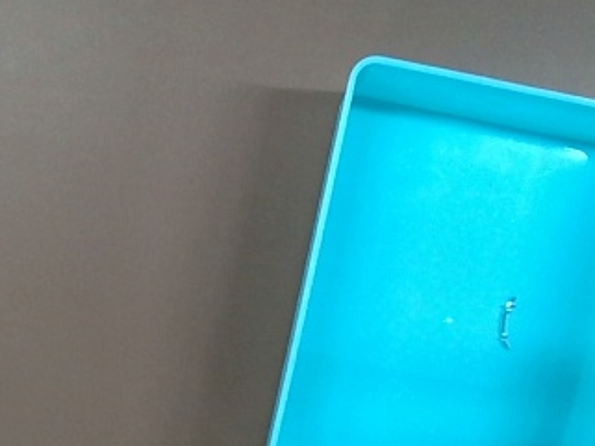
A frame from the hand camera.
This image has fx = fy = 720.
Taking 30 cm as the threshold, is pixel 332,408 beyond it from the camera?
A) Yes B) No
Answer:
A
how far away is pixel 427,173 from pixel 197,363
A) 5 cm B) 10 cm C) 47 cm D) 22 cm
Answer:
D
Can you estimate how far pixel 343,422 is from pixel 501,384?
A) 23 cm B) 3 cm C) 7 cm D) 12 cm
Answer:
D
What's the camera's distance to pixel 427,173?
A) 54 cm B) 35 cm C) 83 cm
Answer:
A
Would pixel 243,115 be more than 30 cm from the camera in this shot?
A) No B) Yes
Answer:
B
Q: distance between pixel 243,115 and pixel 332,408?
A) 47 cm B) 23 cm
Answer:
B
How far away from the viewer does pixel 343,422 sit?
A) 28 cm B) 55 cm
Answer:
B
